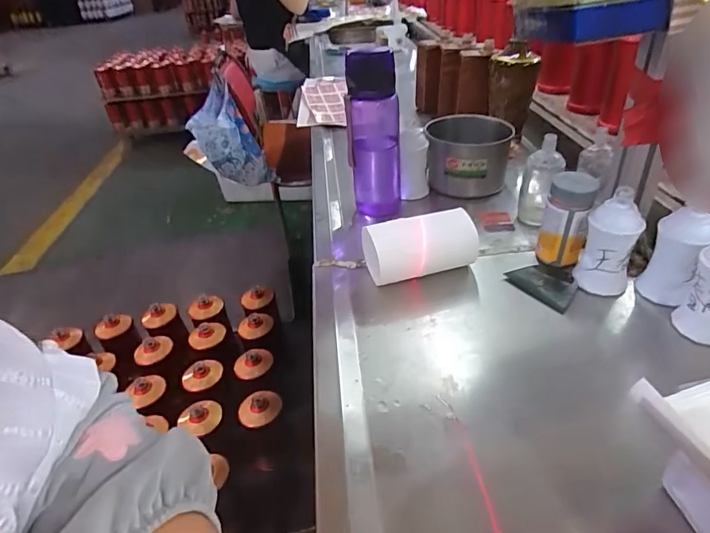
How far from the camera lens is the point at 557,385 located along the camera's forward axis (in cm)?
49.0

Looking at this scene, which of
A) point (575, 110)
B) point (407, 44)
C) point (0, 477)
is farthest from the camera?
point (407, 44)

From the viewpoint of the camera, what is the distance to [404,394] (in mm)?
417

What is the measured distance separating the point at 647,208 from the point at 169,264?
5.687 ft

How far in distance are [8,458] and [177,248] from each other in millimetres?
1783

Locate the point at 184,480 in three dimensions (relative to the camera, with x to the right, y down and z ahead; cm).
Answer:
(-10.2, 13.0, 28.5)

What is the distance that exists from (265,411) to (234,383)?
0.457 ft

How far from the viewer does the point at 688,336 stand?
1.482ft

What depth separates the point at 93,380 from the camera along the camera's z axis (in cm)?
31.9

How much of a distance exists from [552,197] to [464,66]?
0.50 metres

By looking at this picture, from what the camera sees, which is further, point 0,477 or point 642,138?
point 642,138

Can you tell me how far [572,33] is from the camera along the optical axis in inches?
15.29

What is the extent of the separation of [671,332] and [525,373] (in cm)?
15.5

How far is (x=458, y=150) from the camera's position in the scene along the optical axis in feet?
2.21

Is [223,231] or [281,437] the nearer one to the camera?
[281,437]

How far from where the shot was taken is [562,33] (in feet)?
1.31

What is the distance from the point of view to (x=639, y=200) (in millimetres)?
528

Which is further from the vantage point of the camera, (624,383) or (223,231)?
(223,231)

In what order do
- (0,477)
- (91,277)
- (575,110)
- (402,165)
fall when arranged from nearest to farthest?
(0,477), (402,165), (575,110), (91,277)

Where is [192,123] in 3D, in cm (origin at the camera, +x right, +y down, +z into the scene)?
(-42.8, -37.9, 125.0)

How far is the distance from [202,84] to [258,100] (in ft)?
3.84

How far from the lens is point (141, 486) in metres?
0.26

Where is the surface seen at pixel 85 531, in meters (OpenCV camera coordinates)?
(-0.136, 0.134, 0.241)
